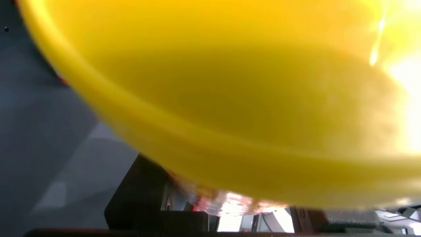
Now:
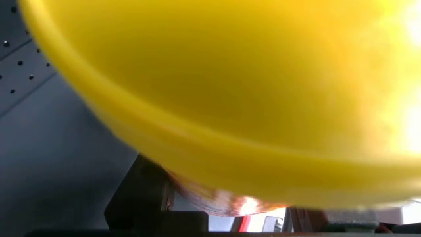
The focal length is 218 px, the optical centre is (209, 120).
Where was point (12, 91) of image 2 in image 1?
out of view
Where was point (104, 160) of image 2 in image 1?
[43, 150]
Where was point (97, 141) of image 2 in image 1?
[35, 131]
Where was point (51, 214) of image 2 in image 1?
out of view
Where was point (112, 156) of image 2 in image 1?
[53, 145]
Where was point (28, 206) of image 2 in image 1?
out of view
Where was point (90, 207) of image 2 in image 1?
[26, 200]
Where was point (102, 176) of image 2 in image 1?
[41, 167]
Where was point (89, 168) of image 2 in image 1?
[25, 160]
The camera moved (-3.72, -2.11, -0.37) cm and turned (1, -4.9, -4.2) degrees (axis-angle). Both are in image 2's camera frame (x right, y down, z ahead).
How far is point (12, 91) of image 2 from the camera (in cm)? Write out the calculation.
Match in image 1: out of view, so can't triangulate
Depth by eye ≈ 24.5 cm
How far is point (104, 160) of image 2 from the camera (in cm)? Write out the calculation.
Match in image 1: (43, 150)
Lens distortion: small
With the camera's turn undone = (43, 150) rotated by (-1, 4.9, 4.2) degrees = (69, 141)
Disparity in x = 69 − 104 = -35 px
Pixels from centre = 69 − 209 = -140 px
Depth = (focal length × move right − pixels from centre × move ahead) / disparity = (218 × (-3.72) − (-140) × (-0.37)) / (-35) = (-810.96 − 51.8) / (-35) = -862.76 / (-35) = 24.7 cm
